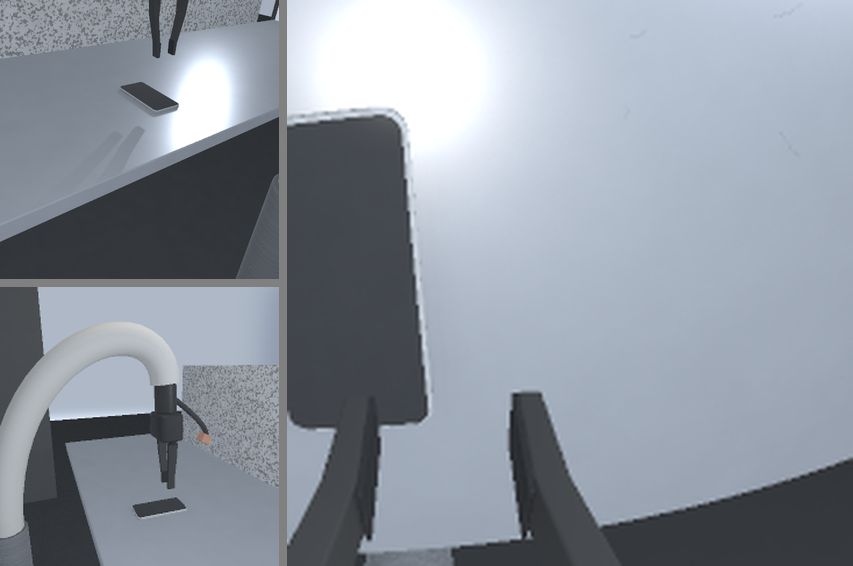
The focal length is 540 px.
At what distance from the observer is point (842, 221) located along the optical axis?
25.8 centimetres

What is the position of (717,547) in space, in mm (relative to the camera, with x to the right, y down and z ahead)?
(213, 345, 649)

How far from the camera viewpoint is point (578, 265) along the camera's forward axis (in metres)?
0.229

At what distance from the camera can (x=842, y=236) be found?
0.861 feet

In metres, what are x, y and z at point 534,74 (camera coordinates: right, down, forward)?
(-0.010, -0.076, 0.187)

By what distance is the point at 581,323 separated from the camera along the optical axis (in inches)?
9.58

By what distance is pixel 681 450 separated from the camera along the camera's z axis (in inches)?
12.02

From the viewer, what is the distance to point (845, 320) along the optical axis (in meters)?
0.293

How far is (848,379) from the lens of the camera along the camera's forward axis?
32.1 centimetres

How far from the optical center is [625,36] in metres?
0.189

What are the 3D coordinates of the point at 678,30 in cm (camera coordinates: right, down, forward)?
(4.7, -9.7, 19.3)

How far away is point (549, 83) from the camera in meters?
0.190
